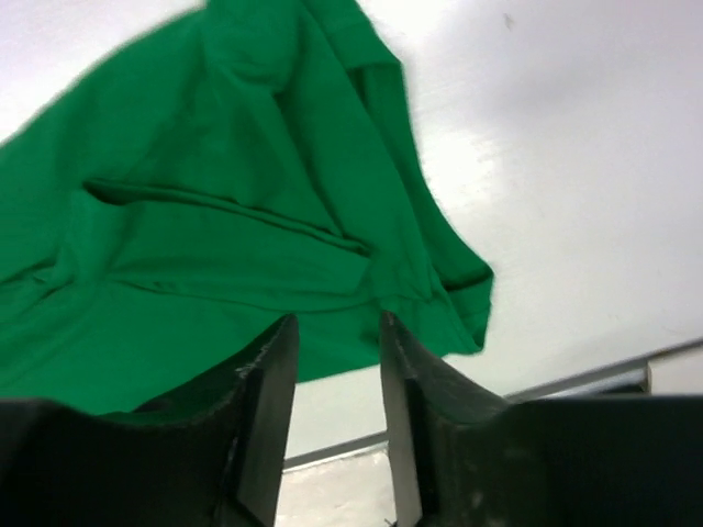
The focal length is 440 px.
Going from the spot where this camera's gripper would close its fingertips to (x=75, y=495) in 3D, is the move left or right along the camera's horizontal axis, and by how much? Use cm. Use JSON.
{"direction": "left", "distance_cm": 2.0}

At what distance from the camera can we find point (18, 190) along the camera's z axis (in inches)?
8.59

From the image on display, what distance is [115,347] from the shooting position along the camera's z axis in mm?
278

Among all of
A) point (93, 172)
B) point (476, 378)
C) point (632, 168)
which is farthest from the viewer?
point (476, 378)

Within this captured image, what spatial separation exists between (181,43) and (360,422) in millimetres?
263

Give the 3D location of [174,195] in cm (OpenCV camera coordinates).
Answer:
(-9.6, -3.8, 23.0)

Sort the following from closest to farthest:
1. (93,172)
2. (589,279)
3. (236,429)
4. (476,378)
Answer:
(236,429), (93,172), (589,279), (476,378)

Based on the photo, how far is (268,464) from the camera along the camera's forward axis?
100mm

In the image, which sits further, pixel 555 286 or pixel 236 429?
pixel 555 286

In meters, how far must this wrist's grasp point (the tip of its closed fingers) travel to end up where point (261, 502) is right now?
0.065

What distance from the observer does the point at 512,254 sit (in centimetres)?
27.0

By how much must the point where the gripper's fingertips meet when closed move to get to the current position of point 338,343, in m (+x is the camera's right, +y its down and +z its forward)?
(-0.004, 0.030, 0.132)

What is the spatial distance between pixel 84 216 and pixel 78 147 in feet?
0.112

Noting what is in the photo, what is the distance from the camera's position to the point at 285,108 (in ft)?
0.700

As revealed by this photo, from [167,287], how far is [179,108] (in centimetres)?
10.6

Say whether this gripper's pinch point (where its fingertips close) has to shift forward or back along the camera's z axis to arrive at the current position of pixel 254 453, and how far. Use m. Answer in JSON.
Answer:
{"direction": "back", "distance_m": 0.062}

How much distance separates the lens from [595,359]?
1.008ft

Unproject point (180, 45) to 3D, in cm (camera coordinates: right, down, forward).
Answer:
(-7.8, -10.0, 19.5)

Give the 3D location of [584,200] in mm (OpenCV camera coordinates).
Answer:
(138, -40, 258)

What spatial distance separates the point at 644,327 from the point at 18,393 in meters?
0.426

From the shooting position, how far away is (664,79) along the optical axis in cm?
23.2

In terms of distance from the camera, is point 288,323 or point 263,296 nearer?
point 288,323

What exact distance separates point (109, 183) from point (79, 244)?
1.40 inches

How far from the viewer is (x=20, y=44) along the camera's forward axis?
21.0cm

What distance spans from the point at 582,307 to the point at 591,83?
14.1cm

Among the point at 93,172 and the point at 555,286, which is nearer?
the point at 93,172

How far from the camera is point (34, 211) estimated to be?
0.223 m
